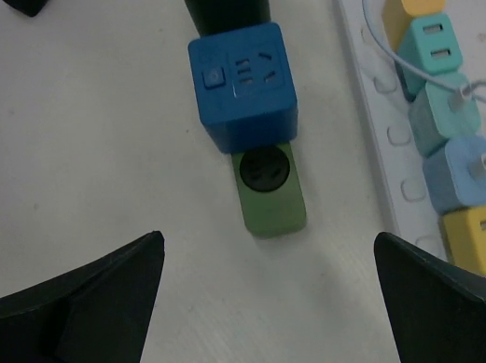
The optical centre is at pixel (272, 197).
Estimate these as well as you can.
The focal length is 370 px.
Prompt: Measured from the camera, what are the coordinates of the dark green square plug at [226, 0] along x right, y down, z forward? Please use m.
Response: [-0.031, -0.131, 0.241]

